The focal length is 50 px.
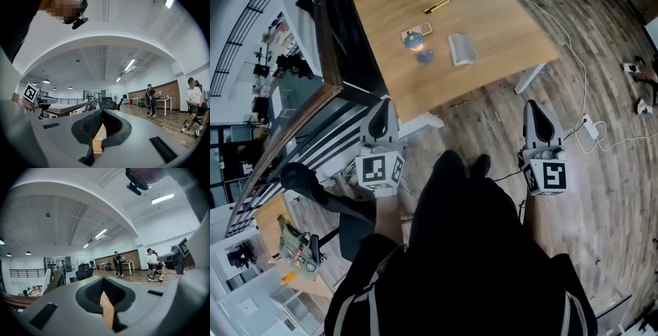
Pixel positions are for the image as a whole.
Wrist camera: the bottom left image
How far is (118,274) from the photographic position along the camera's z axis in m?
2.85

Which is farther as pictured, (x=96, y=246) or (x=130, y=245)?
(x=96, y=246)

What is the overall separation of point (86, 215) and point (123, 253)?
3.46m

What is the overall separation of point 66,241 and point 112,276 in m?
5.37

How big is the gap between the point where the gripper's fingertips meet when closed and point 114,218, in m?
1.40

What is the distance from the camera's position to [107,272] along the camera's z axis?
158.41 inches

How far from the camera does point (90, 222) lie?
271.5 centimetres

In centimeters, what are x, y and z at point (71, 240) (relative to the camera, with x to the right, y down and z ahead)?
(-295.0, -104.3, 392.6)

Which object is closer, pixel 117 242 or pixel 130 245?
pixel 130 245

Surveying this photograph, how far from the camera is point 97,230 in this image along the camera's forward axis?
11.945 feet

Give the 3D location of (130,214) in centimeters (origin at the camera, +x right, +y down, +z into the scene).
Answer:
(150.1, -216.8, 225.2)

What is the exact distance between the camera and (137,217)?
7.968 feet

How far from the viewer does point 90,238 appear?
186.98 inches

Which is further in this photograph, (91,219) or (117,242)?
(117,242)

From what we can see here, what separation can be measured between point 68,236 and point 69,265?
3640mm

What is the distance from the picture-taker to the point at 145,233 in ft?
7.94

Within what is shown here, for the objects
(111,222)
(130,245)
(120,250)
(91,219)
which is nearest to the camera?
(91,219)

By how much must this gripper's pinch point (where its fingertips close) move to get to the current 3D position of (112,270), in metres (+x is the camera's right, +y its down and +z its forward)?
(0.702, 1.701, 4.499)

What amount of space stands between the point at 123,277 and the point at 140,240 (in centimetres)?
240.1

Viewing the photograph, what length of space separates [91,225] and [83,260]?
13.976 feet

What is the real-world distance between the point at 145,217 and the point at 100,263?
5.97 metres

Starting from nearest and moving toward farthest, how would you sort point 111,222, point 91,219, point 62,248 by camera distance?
point 91,219, point 111,222, point 62,248

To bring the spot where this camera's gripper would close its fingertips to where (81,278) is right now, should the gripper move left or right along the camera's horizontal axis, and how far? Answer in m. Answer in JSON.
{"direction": "left", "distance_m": 0.658}

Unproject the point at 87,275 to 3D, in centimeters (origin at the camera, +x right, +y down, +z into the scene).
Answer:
(-49.7, 67.0, 130.1)

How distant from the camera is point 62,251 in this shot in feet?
14.38

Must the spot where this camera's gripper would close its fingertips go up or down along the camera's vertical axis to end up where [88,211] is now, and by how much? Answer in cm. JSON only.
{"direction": "up", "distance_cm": 192.5}

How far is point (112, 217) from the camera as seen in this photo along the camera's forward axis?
1.07 meters
